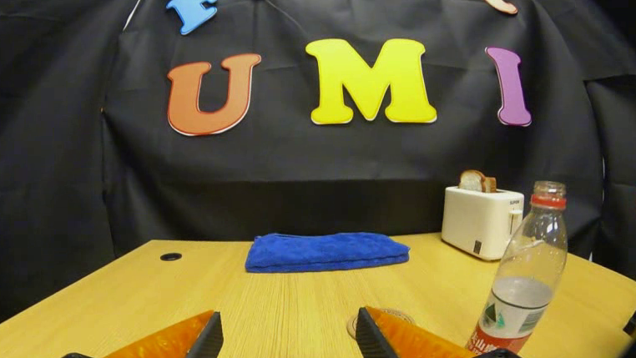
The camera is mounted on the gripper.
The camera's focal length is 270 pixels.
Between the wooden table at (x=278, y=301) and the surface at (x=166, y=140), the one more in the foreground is the wooden table at (x=278, y=301).
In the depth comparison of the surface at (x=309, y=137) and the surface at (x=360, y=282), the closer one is the surface at (x=360, y=282).
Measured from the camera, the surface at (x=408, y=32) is 66 centimeters away.
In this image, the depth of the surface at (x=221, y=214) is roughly 68 centimeters.
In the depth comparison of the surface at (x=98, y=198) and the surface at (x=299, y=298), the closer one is the surface at (x=299, y=298).
